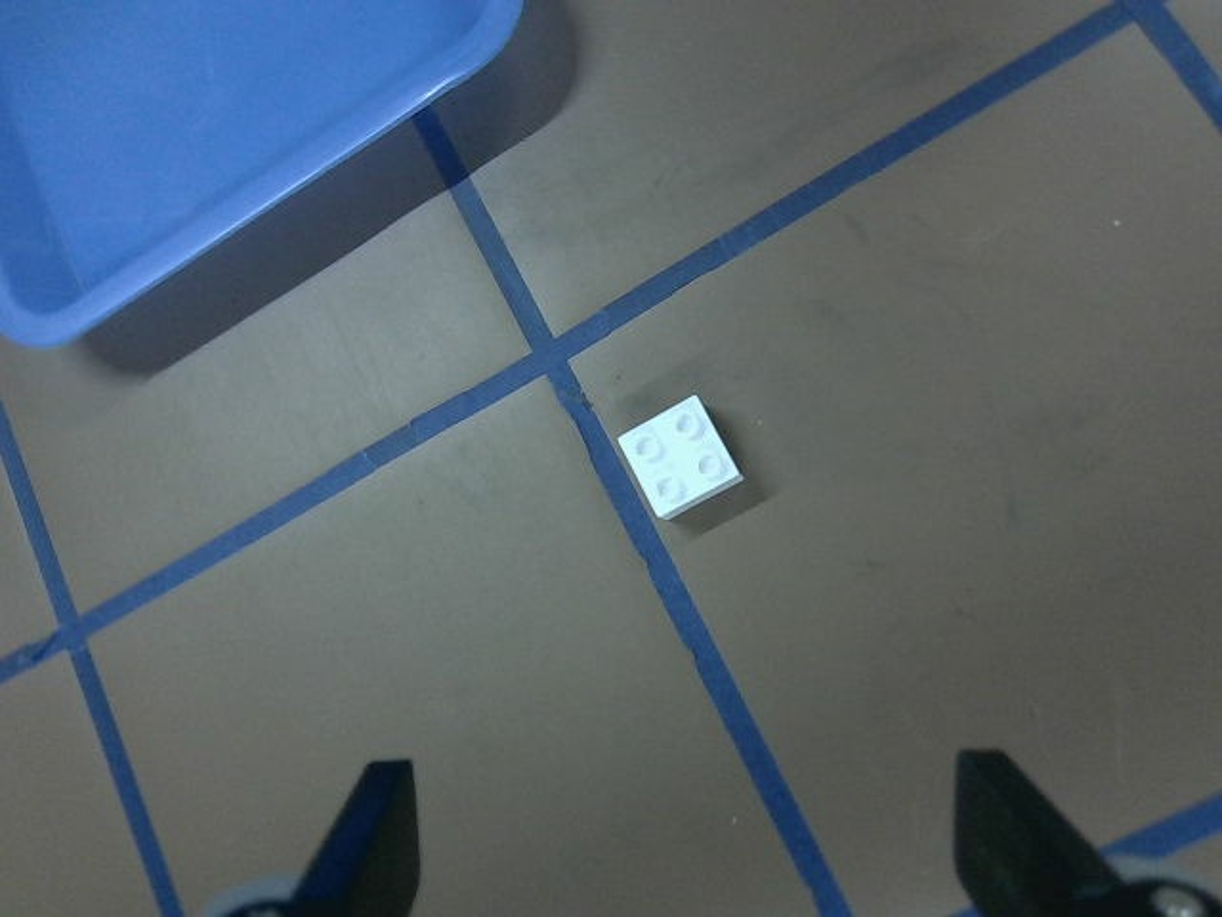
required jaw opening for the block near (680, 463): 31 mm.
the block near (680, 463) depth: 304 mm.
